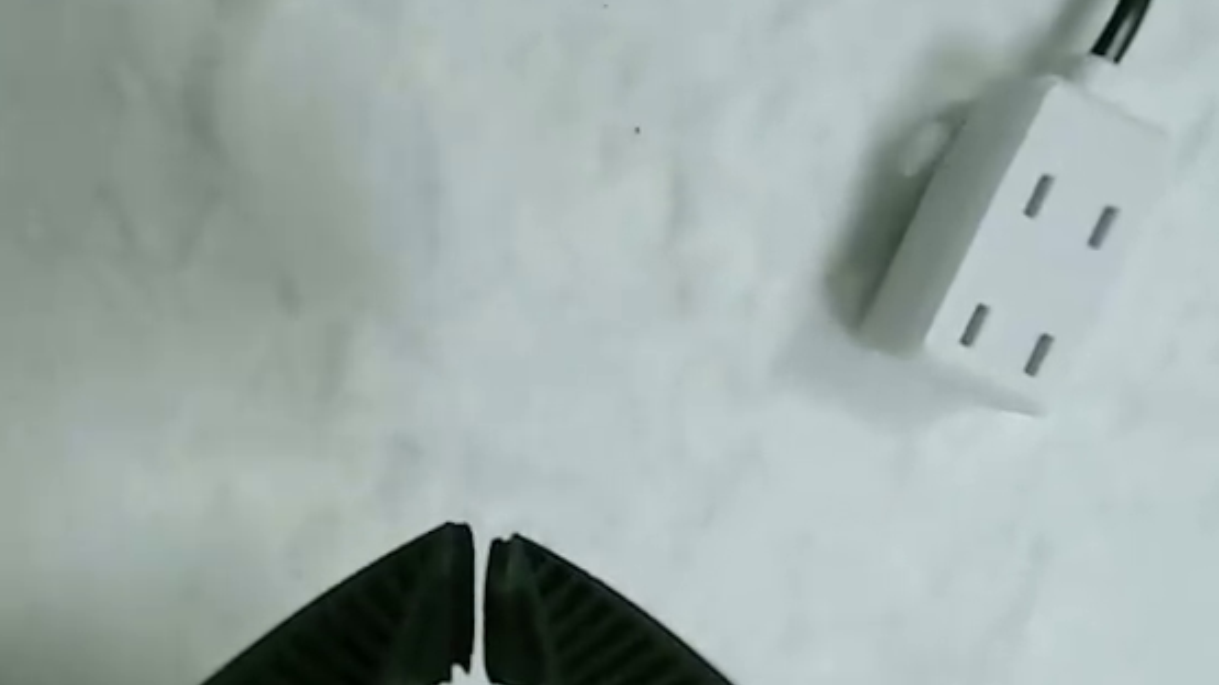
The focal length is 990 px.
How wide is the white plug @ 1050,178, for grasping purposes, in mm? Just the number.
32
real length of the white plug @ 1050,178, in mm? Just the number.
61
